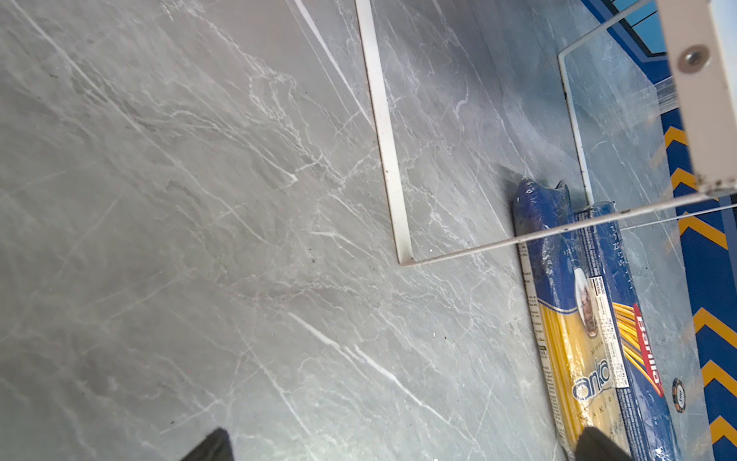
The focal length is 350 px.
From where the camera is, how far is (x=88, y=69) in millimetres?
161

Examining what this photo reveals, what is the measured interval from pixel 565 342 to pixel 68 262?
30.3cm

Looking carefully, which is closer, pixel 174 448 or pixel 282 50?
pixel 174 448

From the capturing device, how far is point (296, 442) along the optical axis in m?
0.171

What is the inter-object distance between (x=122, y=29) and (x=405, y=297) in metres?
0.185

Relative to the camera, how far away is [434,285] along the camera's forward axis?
0.237 meters

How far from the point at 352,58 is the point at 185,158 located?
4.78 inches

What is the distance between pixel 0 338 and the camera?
132 millimetres

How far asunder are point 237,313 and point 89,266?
0.056m

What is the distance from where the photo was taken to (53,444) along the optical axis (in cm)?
13.2

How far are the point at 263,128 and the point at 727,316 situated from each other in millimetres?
762

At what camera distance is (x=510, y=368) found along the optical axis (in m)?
0.261

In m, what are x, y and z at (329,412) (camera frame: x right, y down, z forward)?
(-0.019, 0.088, 0.182)

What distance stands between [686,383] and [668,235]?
21.4cm

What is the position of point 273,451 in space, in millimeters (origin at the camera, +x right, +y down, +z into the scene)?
(-43, 96, 165)

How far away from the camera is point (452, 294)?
24.4 centimetres

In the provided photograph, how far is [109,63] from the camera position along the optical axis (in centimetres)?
16.6

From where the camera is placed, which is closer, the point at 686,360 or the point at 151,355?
the point at 151,355

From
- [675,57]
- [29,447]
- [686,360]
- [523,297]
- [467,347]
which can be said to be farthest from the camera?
[686,360]

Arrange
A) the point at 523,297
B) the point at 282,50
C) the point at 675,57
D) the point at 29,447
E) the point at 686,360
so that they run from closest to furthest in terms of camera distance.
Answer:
1. the point at 675,57
2. the point at 29,447
3. the point at 282,50
4. the point at 523,297
5. the point at 686,360

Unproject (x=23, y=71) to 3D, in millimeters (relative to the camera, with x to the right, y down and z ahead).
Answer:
(-127, -55, 150)

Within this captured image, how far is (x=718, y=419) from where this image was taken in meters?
0.510

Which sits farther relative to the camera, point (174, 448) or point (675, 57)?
point (174, 448)
